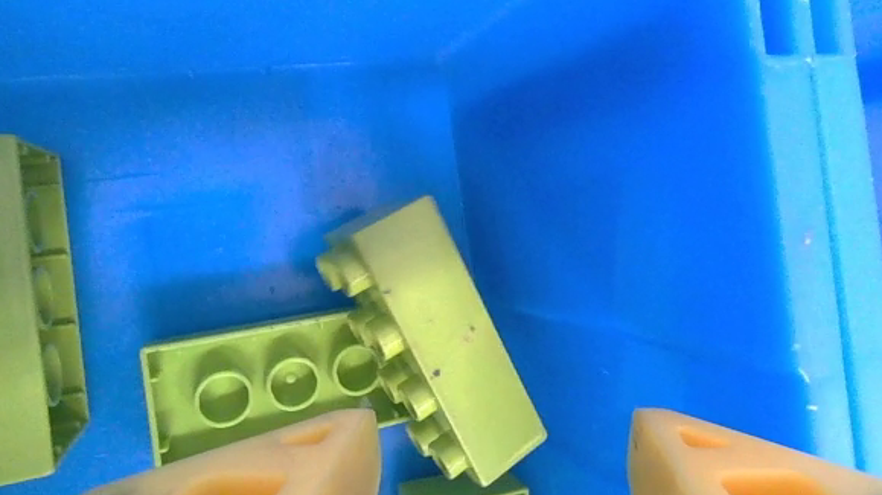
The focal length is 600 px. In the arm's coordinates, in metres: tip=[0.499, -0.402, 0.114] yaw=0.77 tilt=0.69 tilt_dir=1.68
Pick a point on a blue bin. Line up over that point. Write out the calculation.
Blue bin: at (594, 49)
Spot straight below the gripper: (421, 393)
Offset right in the picture: about 0.024 m
Offset up in the picture: about 0.069 m
Picture right, in the arm's axes = (cos(yaw), sin(yaw)) = (cos(0.77), sin(0.77)) = (0.718, 0.696)
Picture up, in the arm's axes = (-sin(yaw), cos(yaw)) = (-0.696, 0.718)
Move = offset right * picture right + offset up * picture up = 0.024 * (0.718, 0.696) + 0.069 * (-0.696, 0.718) = (-0.031, 0.066) m
Target = tip + move = (0.499, -0.402) + (-0.031, 0.066) = (0.468, -0.336) m
Distance to move = sqrt((-0.031)^2 + 0.066^2) = 0.073 m
Already lined up (within 0.02 m)? 0.073 >= 0.02, so no
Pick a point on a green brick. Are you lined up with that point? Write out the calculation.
Green brick: at (41, 369)
Spot straight below the gripper: (421, 393)
Offset right in the picture: about -0.072 m
Offset up in the picture: about 0.006 m
Picture right, in the arm's axes = (cos(yaw), sin(yaw)) = (cos(0.77), sin(0.77)) = (0.718, 0.696)
Picture up, in the arm's axes = (-sin(yaw), cos(yaw)) = (-0.696, 0.718)
Move = offset right * picture right + offset up * picture up = -0.072 * (0.718, 0.696) + 0.006 * (-0.696, 0.718) = (-0.056, -0.046) m
Target = tip + move = (0.499, -0.402) + (-0.056, -0.046) = (0.443, -0.448) m
Distance to move = sqrt((-0.056)^2 + (-0.046)^2) = 0.072 m
Lined up (within 0.02 m)? 0.072 >= 0.02, so no
